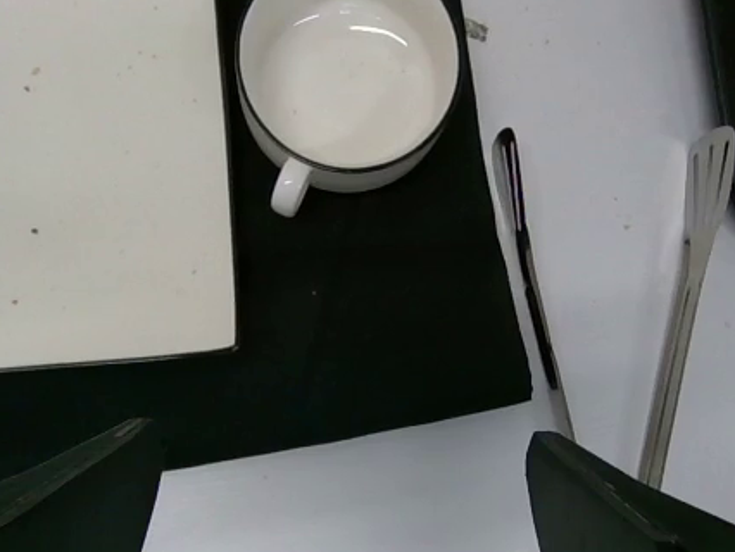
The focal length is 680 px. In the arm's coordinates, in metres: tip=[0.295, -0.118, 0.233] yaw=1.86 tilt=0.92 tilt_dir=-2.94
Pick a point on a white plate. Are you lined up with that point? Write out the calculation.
White plate: at (6, 150)
Spot straight below the gripper: (310, 406)
Offset right in the picture ≈ -0.156 m
Offset up in the picture ≈ 0.129 m
Picture right, in the arm's axes = (cos(yaw), sin(yaw)) = (cos(1.86), sin(1.86)) = (-0.285, 0.958)
Picture up, in the arm's axes = (-sin(yaw), cos(yaw)) = (-0.958, -0.285)
Move = offset right * picture right + offset up * picture up = -0.156 * (-0.285, 0.958) + 0.129 * (-0.958, -0.285) = (-0.079, -0.186) m
Goal = tip + move = (0.295, -0.118) + (-0.079, -0.186) = (0.216, -0.304) m
Length of the move = sqrt((-0.079)^2 + (-0.186)^2) = 0.202 m
Lined up (within 0.02 m)? 0.202 >= 0.02, so no
